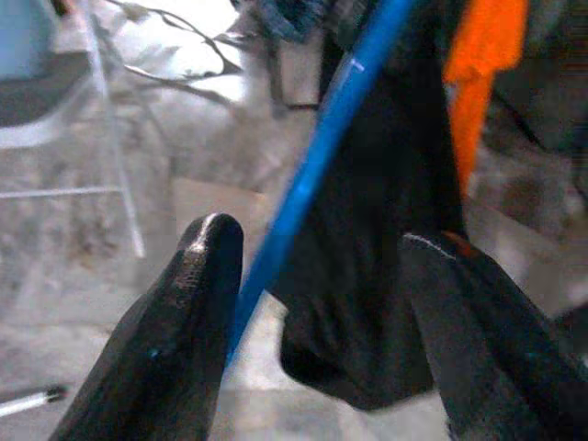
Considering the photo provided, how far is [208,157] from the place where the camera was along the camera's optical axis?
1184 mm

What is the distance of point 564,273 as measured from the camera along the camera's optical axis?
0.857m

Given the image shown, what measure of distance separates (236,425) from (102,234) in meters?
0.622

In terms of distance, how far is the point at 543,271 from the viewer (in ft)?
2.826

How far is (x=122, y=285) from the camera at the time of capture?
2.959ft

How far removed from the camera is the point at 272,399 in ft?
2.356

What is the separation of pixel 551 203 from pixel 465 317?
3.617 feet

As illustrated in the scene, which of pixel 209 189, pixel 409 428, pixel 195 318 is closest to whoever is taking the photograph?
pixel 195 318

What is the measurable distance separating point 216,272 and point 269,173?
1.054 m

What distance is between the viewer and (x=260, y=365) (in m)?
0.760

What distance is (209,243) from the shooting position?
0.080m

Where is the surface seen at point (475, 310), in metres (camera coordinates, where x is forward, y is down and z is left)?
(0.067, 0.016, -0.032)

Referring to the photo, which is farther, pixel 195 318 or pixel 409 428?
pixel 409 428

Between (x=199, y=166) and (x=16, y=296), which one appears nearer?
(x=16, y=296)

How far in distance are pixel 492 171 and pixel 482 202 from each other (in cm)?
13.2

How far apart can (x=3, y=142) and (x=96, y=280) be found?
1.210 ft

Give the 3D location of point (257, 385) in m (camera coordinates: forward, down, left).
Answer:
(0.736, 0.328, 0.078)

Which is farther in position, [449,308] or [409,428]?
[409,428]

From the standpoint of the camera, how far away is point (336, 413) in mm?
692

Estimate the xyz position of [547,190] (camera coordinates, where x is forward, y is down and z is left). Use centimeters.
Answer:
(99.4, -7.9, -67.2)

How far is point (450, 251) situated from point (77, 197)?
4.054 feet

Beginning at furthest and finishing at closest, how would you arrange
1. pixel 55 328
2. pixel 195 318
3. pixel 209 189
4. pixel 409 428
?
pixel 209 189, pixel 55 328, pixel 409 428, pixel 195 318

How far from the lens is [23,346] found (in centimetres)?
83.4
